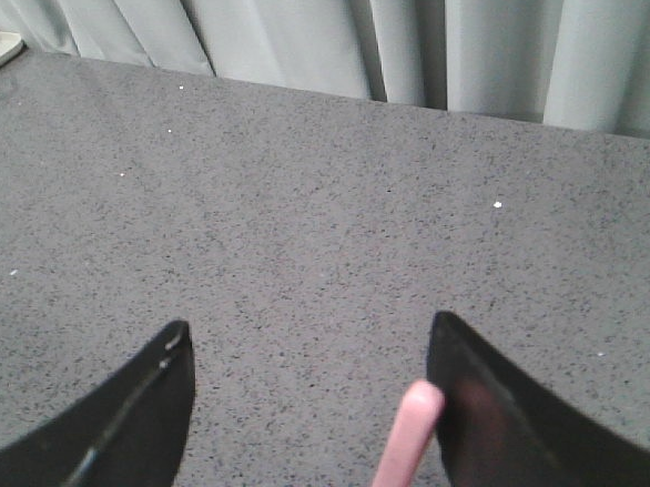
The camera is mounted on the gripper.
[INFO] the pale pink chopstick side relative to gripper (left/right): Right.
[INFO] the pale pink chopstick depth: 10.1 centimetres.
